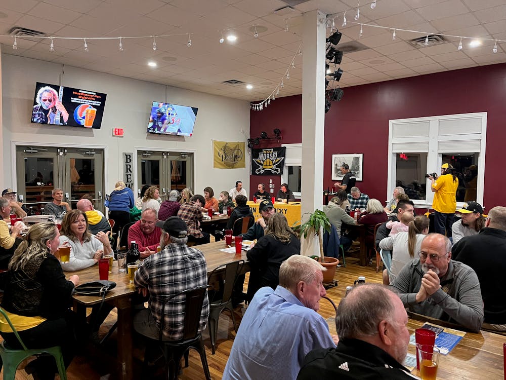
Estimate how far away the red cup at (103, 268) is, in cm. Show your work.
Edges: (103, 257), (103, 280)
Real size: about 18.2 cm
Size in pixels = 280 - 257 = 23 px
Focal length: about 370 px
Depth = focal length * real size / size in pixels = 370 * 18.2 / 23 = 292.8 cm
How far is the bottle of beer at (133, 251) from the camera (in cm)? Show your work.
Edges: (133, 240), (133, 263)
Real size: about 20.3 cm
Size in pixels = 263 - 240 = 23 px
Depth = focal length * real size / size in pixels = 370 * 20.3 / 23 = 326.6 cm
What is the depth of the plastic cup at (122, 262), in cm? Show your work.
Edges: (121, 253), (122, 272)
Real size: about 17.5 cm
Size in pixels = sqrt((122 - 121)^2 + (272 - 253)^2) = 19 px
Depth = focal length * real size / size in pixels = 370 * 17.5 / 19 = 340.8 cm
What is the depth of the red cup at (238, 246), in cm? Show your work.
Edges: (238, 235), (238, 253)
Real size: about 19.8 cm
Size in pixels = 253 - 235 = 18 px
Depth = focal length * real size / size in pixels = 370 * 19.8 / 18 = 407.0 cm
